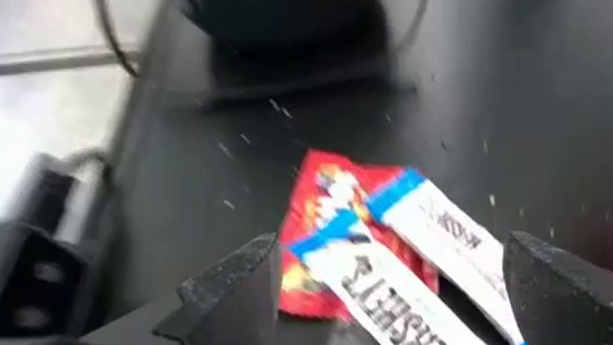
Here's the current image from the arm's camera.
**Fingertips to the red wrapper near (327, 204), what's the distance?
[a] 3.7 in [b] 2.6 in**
[a] 3.7 in

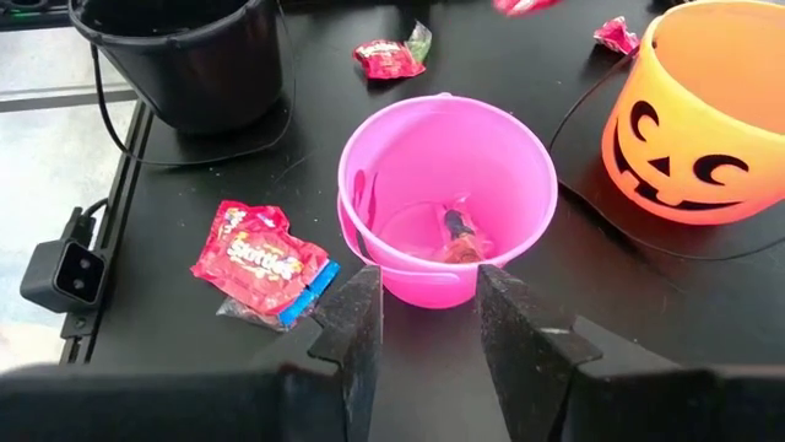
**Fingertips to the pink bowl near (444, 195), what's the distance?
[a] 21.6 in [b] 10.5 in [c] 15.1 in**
[b] 10.5 in

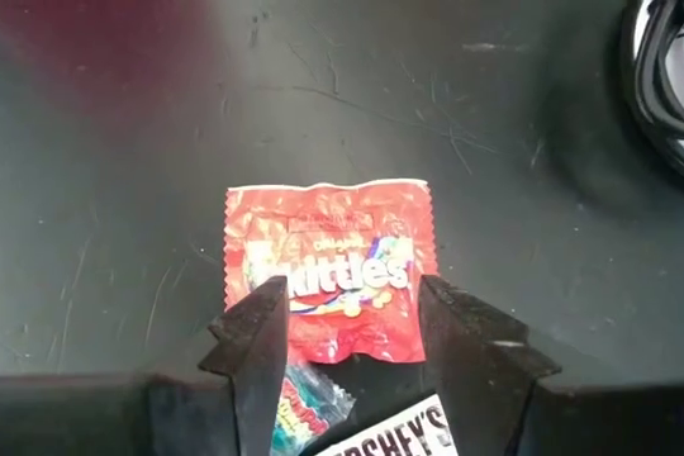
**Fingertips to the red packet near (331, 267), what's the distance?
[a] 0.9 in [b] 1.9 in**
[b] 1.9 in

